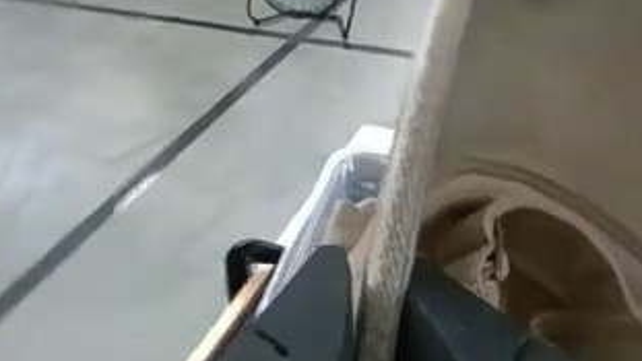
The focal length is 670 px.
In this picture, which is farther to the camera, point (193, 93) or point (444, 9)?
point (193, 93)

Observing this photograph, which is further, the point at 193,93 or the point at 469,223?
the point at 193,93

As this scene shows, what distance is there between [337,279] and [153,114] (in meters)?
2.710

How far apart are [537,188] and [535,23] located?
0.040 m

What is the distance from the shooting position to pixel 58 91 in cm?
286.8

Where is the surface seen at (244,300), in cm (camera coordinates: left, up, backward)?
(7.5, -11.7, -66.0)

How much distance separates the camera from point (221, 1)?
3689 millimetres

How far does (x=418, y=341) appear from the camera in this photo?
0.086 meters

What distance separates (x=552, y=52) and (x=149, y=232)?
203.6 cm

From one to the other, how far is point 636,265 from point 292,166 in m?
2.209

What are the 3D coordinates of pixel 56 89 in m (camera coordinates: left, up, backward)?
(1.149, 0.396, -2.886)

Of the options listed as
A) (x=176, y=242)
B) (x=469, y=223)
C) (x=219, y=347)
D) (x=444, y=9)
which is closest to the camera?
(x=444, y=9)

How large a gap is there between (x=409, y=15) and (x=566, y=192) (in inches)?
135.07

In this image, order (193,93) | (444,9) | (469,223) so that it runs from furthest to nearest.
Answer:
1. (193,93)
2. (469,223)
3. (444,9)

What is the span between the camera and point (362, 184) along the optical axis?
692 mm

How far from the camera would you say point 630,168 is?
0.571 ft

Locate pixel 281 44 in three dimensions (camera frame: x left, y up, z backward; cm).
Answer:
(19.1, 66.1, -322.5)

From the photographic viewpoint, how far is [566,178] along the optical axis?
16.5cm

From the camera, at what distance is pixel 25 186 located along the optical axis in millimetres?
2304

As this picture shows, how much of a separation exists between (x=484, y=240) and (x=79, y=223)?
215.4 centimetres

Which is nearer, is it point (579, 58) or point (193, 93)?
point (579, 58)

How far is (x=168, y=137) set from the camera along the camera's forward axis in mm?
2546

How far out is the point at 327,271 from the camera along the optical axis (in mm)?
95
